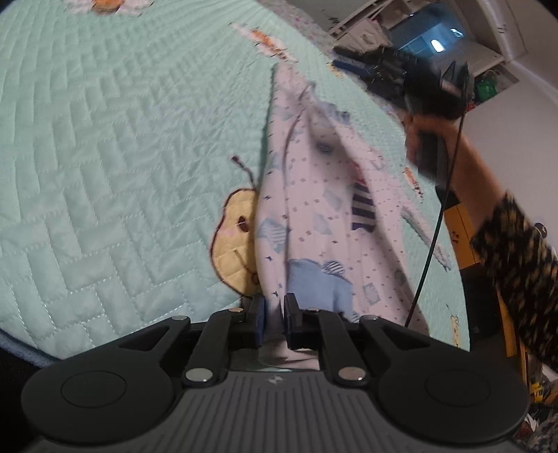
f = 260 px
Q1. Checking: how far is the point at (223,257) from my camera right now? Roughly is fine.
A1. 17cm.

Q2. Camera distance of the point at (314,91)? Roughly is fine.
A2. 41cm.

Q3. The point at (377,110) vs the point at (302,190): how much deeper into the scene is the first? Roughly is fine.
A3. 59cm.

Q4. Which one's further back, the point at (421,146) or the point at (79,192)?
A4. The point at (421,146).

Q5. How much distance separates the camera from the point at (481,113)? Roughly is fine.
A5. 176cm.

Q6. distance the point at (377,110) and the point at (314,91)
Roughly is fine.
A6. 57cm.

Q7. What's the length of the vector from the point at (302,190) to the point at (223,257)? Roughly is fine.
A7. 12cm.

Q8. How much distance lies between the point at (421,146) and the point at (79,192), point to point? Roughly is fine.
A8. 34cm.

